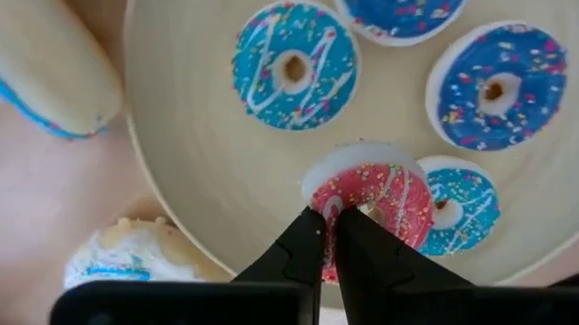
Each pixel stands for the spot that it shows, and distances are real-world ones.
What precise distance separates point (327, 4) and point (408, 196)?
7.7cm

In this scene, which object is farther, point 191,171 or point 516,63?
point 191,171

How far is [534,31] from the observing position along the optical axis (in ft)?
0.358

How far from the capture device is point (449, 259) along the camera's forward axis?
0.527 feet

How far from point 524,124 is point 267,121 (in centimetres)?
9.8

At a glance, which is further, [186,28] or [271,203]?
[271,203]

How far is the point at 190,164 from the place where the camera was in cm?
14.5

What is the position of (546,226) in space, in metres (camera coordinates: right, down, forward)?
(0.115, 0.028, 0.143)

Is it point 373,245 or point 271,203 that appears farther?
point 271,203

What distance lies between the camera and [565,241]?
137 mm

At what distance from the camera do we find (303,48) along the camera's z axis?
11.5cm

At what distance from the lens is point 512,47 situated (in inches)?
4.33

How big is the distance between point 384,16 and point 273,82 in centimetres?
4.5

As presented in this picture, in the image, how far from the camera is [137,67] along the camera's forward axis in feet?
0.389

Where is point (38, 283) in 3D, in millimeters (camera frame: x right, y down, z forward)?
(-162, 78, 204)

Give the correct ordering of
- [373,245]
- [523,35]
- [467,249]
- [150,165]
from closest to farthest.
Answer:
[373,245], [523,35], [150,165], [467,249]

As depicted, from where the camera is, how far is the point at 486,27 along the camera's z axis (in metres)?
0.114

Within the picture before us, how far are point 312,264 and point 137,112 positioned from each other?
0.319ft

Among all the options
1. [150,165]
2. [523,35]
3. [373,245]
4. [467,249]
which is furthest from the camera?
[467,249]

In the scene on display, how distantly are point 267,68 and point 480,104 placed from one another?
81 mm

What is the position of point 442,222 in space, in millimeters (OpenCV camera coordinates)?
(68, 26, 143)

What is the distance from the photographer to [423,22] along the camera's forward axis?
0.354 feet

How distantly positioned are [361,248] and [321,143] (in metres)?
0.080
